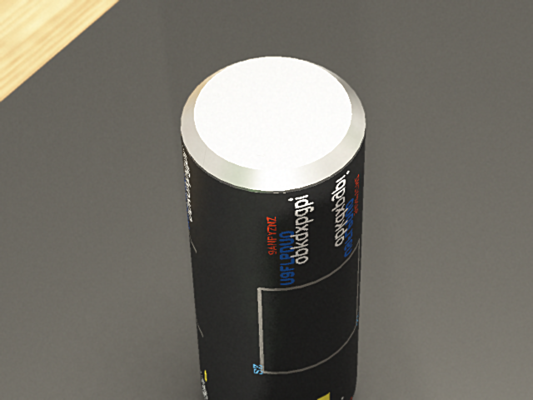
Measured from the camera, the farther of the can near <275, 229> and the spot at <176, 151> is the spot at <176, 151>.
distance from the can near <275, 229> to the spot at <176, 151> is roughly 182mm
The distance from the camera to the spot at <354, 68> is 694mm.
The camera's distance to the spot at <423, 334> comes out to 606mm.
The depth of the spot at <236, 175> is 479mm.
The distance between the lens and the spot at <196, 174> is 490mm.
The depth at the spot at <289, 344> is 532mm.
